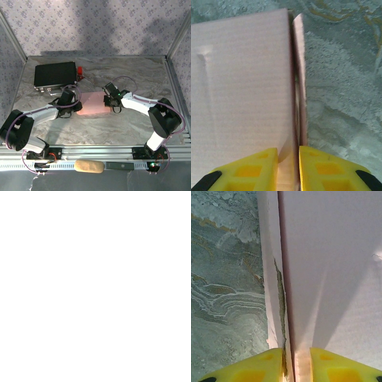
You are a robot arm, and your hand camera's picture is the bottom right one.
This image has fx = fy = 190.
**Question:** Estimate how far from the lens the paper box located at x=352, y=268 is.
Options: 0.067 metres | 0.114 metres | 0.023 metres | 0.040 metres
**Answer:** 0.114 metres

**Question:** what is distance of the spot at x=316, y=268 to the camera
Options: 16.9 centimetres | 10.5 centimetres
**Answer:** 10.5 centimetres

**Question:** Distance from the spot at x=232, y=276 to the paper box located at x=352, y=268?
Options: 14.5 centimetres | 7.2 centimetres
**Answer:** 7.2 centimetres

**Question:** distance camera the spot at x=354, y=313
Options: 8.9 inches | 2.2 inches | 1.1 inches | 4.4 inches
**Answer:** 4.4 inches

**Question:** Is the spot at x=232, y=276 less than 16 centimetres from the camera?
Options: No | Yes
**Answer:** Yes

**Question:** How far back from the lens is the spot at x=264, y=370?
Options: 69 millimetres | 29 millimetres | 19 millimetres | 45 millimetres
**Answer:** 69 millimetres

